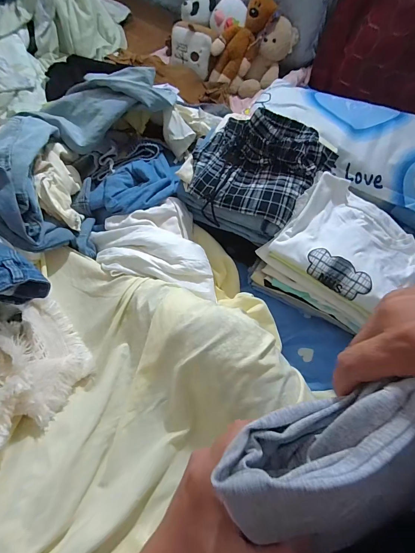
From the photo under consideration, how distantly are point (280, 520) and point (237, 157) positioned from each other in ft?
1.954

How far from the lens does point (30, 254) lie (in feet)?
1.763

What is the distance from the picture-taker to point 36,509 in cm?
35.1

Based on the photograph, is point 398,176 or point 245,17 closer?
point 398,176

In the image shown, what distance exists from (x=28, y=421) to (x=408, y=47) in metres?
1.246

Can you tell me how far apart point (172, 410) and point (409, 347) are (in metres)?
0.374

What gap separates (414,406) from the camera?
16.0 cm

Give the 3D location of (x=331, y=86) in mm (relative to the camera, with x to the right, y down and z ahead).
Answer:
(440, -677, 1016)

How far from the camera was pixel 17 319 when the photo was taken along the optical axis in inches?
20.17

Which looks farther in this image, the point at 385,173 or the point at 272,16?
the point at 272,16

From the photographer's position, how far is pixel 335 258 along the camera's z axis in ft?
1.696

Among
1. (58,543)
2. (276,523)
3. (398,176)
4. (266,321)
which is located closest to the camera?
(276,523)

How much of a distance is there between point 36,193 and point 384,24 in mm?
1053

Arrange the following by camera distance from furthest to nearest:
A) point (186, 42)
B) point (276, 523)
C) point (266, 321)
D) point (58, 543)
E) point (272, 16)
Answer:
point (186, 42) → point (272, 16) → point (266, 321) → point (58, 543) → point (276, 523)

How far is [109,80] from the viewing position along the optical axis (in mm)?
643

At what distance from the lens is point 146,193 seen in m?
0.629

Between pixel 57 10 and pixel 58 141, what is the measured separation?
29.30 inches

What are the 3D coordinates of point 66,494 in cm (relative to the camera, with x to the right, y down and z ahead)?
(-17.5, 27.2, 37.4)

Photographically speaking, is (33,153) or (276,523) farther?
(33,153)

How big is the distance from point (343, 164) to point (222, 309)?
1.702 ft

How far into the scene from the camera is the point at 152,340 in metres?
0.484

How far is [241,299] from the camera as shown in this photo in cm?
57.4

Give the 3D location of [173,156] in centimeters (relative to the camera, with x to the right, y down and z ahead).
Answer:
(-9.6, -33.9, 81.8)
